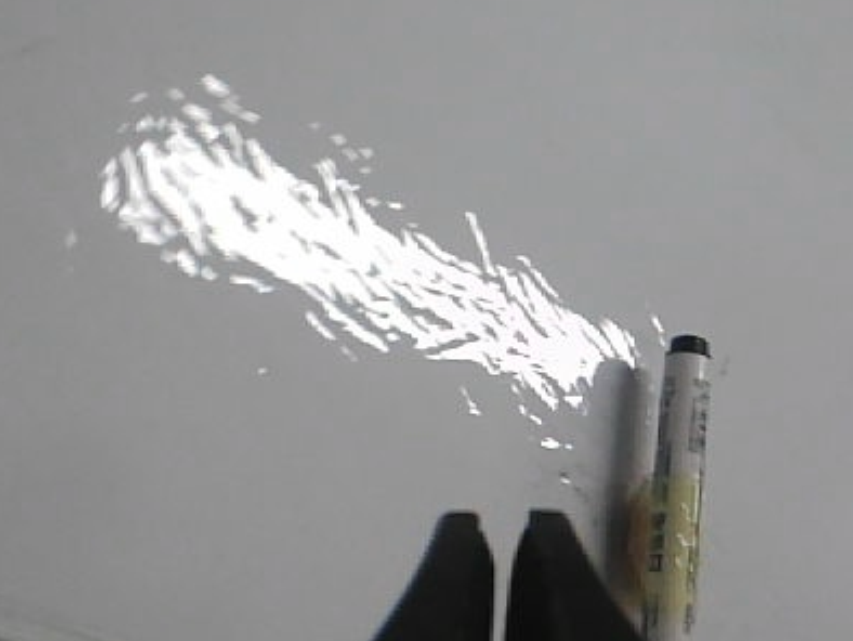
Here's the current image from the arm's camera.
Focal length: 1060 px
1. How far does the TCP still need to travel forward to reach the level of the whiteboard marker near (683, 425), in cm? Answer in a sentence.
Measured along the approach axis, the fingertips are short of the whiteboard marker near (683, 425) by 21.5 cm.
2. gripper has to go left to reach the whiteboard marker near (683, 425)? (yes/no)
no
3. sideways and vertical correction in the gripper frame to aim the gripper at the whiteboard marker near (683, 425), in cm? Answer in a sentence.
The alignment correction needed for the whiteboard marker near (683, 425) in gripper coordinates is 6.1 cm to the right and 9.4 cm down.
